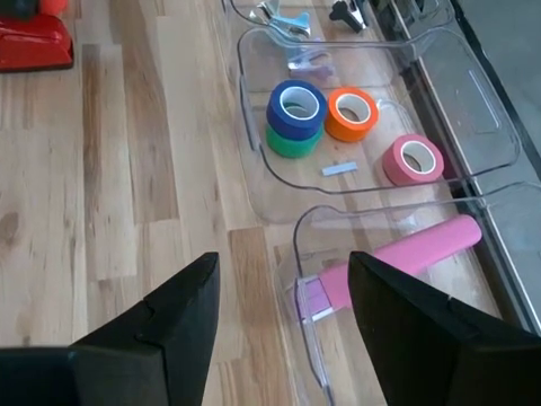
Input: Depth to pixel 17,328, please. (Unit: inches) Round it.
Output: ~11 inches
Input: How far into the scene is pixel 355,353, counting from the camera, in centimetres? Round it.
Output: ~35 centimetres
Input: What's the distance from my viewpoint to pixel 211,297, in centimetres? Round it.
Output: ~9 centimetres
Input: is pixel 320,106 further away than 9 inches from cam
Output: Yes
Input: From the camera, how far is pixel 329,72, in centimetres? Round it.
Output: ~48 centimetres
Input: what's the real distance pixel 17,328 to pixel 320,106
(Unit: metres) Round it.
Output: ~0.35 metres
